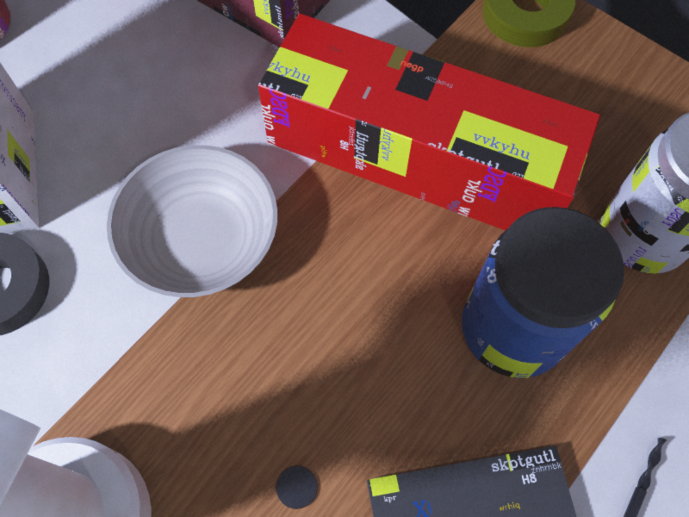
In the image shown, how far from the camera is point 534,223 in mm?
391

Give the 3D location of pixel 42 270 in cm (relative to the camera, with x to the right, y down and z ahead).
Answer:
(-20.6, 0.9, 48.9)

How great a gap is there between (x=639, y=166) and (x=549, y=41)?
0.587ft

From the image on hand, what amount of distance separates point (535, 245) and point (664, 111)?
0.823 feet

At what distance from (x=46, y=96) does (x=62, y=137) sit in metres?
0.042

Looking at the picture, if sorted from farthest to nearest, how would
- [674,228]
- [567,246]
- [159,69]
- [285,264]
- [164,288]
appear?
[159,69] > [285,264] > [164,288] > [674,228] > [567,246]

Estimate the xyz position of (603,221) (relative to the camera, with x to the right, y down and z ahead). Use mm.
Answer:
(183, -26, 507)

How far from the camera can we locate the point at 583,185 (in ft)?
1.746

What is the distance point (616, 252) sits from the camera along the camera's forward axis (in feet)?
1.261

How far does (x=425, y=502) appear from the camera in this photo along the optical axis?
0.434m

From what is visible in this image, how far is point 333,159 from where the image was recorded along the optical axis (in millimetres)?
526

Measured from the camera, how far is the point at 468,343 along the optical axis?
473mm

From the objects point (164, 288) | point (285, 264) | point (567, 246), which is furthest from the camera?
point (285, 264)

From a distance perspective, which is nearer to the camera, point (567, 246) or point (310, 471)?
point (567, 246)

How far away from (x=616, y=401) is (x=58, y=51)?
496 millimetres

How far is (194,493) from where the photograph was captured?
0.444 metres

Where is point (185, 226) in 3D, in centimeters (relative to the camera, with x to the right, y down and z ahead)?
(-11.3, -2.3, 51.2)

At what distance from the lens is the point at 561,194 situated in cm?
44.9

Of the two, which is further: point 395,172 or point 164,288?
point 395,172

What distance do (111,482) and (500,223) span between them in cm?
30.5

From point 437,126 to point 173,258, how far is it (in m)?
0.203

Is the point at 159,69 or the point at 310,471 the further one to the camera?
the point at 159,69

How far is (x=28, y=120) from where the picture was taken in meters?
0.538
